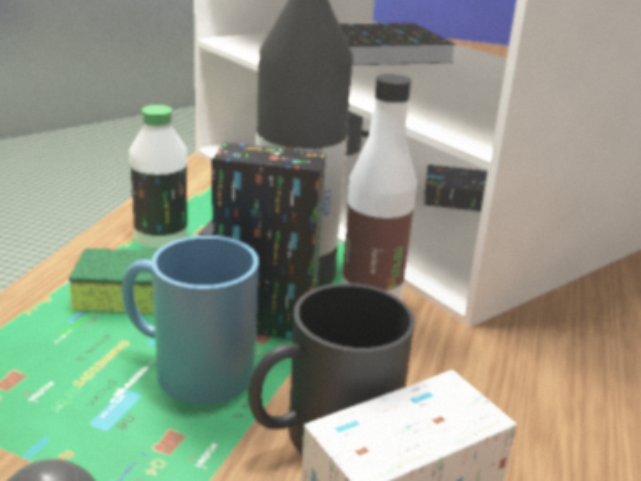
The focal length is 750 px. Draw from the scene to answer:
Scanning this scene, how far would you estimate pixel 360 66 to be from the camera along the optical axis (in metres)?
0.911

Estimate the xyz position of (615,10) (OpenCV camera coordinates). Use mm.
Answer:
(260, -203, 658)

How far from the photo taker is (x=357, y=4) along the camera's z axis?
1137 mm

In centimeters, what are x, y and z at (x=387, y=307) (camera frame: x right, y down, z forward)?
(5.0, 5.0, 56.5)

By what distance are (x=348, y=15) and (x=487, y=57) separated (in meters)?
0.255

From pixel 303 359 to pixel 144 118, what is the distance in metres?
0.366

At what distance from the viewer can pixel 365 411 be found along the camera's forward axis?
0.492 meters

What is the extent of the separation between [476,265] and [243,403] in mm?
247

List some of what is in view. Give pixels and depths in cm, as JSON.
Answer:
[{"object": "box", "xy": [404, 470], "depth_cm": 44.9}, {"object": "bottle", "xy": [382, 195], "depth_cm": 64.4}, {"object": "mug", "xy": [199, 317], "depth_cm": 55.8}]

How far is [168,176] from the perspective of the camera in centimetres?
78.0

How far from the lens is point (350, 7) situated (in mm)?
1131

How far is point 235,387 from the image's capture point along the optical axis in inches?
23.72

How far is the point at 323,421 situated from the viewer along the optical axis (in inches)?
18.92

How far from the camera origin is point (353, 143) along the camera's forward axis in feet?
3.516
